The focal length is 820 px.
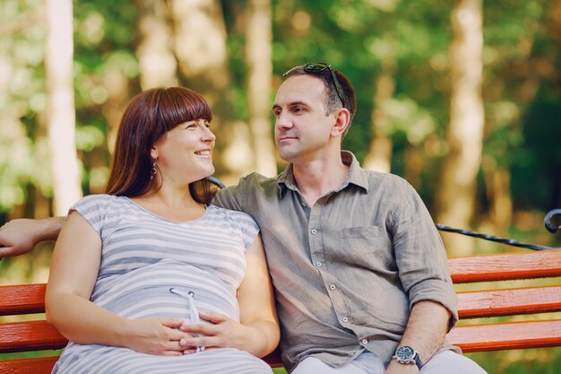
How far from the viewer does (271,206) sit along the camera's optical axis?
339cm

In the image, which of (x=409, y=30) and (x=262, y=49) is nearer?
(x=262, y=49)

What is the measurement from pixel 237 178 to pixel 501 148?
489 inches

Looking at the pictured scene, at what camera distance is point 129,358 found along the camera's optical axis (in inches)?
110

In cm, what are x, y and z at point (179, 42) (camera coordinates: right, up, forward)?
(-98, 140, 793)

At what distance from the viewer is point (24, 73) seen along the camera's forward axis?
1170cm

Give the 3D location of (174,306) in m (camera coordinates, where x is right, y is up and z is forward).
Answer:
(-0.39, -0.44, 3.00)

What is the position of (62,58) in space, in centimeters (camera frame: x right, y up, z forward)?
(-246, 144, 923)

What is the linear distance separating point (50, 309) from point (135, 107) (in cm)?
89

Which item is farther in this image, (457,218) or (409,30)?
(409,30)

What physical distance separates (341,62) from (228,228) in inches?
503

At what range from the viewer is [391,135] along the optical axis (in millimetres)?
18172

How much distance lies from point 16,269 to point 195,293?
1022 centimetres

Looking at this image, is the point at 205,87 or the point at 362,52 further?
the point at 362,52

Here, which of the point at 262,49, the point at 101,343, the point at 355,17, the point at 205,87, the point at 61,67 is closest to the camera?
the point at 101,343

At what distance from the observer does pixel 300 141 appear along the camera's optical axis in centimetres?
340

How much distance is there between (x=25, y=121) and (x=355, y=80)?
6472 millimetres

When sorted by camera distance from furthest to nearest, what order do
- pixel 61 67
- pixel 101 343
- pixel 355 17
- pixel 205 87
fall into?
pixel 355 17 > pixel 61 67 > pixel 205 87 > pixel 101 343

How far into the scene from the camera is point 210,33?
784cm

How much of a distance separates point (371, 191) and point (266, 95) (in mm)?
7717

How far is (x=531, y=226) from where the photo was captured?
74.5ft

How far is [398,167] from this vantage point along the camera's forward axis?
2300 centimetres

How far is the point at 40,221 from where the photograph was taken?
3.23 meters
